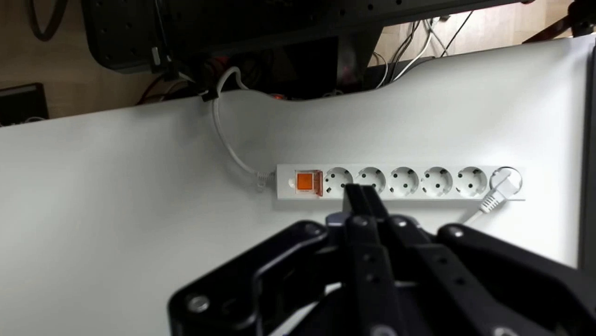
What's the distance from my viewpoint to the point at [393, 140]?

Around 19.0 in.

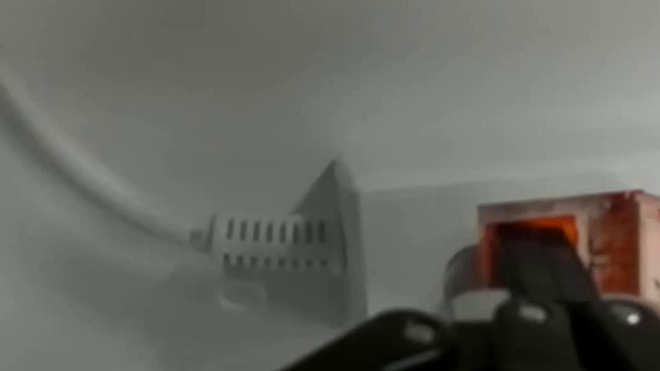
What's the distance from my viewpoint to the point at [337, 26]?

Around 7.6 in.

